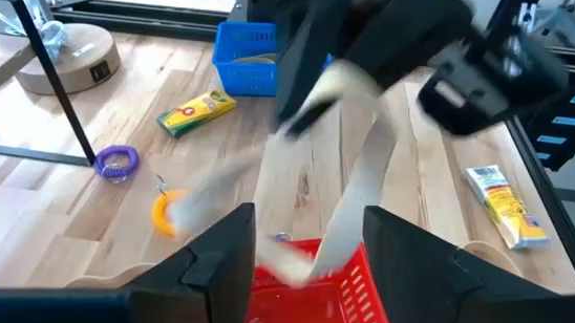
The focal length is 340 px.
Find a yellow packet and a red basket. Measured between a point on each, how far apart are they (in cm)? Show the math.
Yellow packet: at (522, 232), depth ≈ 32.0 cm
Red basket: at (325, 316), depth ≈ 27.9 cm
Difference in the image plane ≈ 20.2 cm
Depth difference = 32.0 - 27.9 = 4.1 cm
Distance = √(difference in the image plane² + depth difference²) = √(20.2² + 4.1²) = 20.6 cm
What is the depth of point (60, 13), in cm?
57.4
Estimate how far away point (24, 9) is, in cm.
25.9
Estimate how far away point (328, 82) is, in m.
0.12
